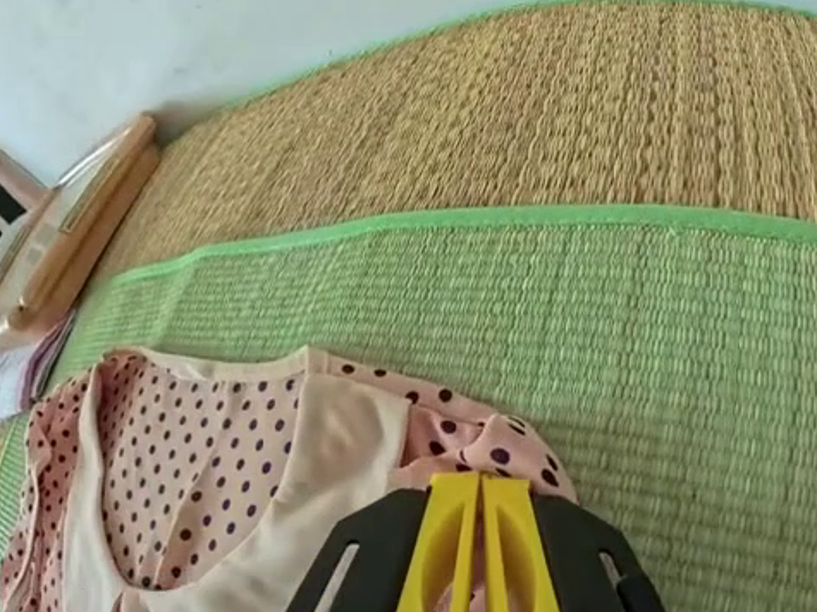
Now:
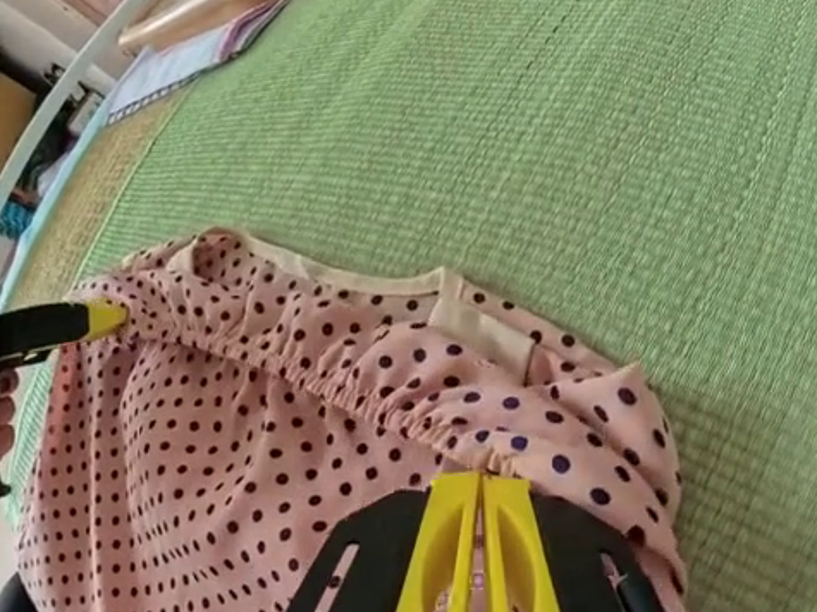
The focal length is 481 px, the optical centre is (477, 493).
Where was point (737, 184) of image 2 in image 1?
out of view
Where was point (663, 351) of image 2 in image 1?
out of view
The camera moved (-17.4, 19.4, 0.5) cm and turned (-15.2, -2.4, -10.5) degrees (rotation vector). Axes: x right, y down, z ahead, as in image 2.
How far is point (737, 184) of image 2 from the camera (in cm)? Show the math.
Same point in image 1: out of view, so can't triangulate
Estimated depth: about 20.0 cm
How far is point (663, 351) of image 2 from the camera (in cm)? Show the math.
Same point in image 1: out of view, so can't triangulate
Estimated depth: about 20.8 cm
